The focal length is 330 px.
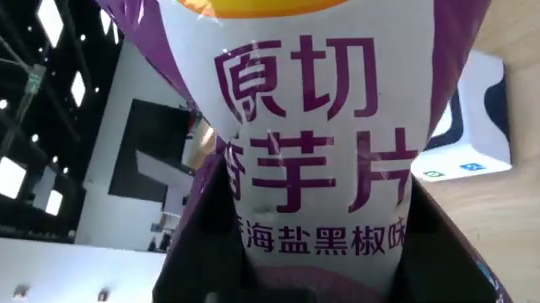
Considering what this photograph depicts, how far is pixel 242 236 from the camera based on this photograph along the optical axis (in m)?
0.075

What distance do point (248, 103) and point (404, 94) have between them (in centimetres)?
3.0

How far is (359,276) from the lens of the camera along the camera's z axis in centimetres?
7.2

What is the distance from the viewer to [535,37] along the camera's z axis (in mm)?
270

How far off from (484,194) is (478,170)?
0.022 m

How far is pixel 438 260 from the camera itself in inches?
2.90

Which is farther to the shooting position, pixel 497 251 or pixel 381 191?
pixel 497 251

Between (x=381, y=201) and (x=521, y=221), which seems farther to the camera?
(x=521, y=221)

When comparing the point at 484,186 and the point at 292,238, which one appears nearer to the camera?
the point at 292,238

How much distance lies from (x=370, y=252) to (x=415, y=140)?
2.6 cm

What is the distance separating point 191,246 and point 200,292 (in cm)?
1.2

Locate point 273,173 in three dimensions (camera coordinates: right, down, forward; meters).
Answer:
(0.001, 0.004, 0.066)

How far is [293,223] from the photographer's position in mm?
68

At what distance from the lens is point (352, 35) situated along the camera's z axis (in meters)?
0.058

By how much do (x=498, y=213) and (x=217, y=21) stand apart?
0.298 meters

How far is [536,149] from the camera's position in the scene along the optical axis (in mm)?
250

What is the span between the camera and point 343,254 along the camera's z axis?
0.231 feet

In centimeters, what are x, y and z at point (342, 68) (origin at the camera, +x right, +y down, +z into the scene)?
(1.3, -1.5, 5.9)

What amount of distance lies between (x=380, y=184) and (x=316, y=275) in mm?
25

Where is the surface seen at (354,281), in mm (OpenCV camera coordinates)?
(19, 29, 73)

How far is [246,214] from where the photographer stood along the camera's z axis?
0.071 meters
